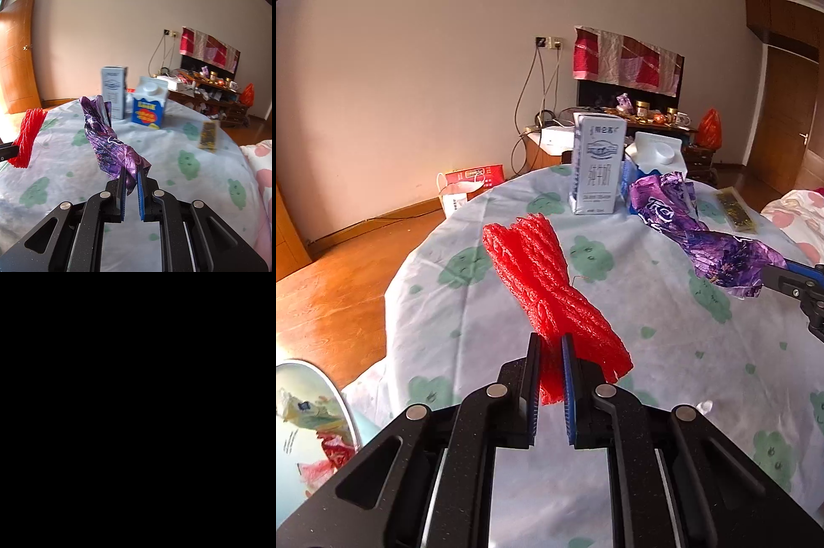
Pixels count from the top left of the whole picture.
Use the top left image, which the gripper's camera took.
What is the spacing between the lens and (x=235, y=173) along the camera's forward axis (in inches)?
7.93

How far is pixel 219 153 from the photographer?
246 millimetres

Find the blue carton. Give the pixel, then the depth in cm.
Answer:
(149,104), 28.5 cm

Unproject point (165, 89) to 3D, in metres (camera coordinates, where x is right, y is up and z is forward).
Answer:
(0.067, 0.104, 0.272)

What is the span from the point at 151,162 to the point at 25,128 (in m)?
0.231

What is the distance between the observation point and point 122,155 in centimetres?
12.4

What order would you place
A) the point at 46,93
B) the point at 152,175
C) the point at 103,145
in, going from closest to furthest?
the point at 103,145 < the point at 152,175 < the point at 46,93

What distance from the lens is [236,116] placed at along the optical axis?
1.480 m

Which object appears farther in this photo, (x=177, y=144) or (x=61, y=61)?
(x=61, y=61)

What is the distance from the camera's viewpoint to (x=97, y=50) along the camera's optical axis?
1.270m

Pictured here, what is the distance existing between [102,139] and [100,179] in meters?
0.088

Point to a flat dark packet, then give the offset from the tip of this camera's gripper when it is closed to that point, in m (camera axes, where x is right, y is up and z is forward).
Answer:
(208,134), offset (0.184, 0.043, 0.152)

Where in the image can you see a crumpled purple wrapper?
(108, 142)

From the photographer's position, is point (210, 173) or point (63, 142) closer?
point (210, 173)

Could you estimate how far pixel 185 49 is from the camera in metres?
1.143

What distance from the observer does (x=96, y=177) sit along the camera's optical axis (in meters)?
0.194

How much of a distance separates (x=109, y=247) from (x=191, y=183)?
16.1cm

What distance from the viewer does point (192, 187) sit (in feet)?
0.621

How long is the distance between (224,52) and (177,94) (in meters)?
1.030

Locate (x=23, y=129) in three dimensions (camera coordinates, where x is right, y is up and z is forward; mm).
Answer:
(-188, 12, 156)
